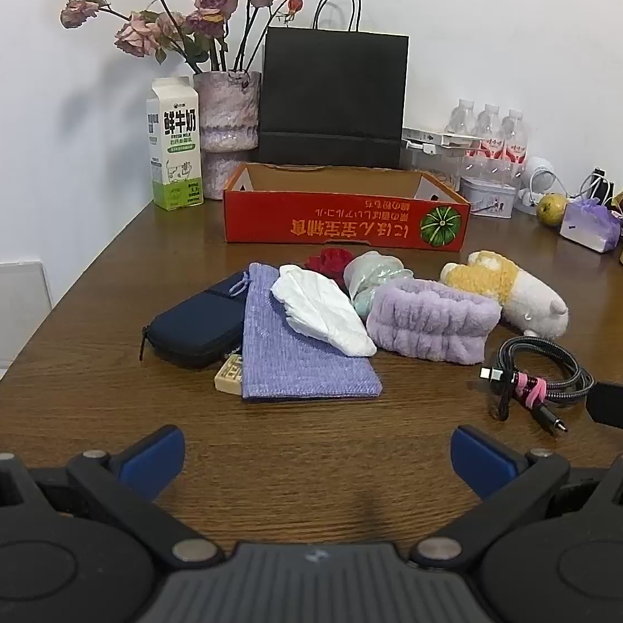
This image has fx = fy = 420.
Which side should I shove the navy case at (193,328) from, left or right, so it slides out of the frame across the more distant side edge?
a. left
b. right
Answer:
a
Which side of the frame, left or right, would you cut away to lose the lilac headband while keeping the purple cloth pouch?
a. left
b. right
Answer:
b
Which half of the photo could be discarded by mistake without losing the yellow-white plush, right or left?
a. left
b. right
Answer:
a
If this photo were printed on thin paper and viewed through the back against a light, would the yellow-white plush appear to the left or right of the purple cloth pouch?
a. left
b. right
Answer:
a
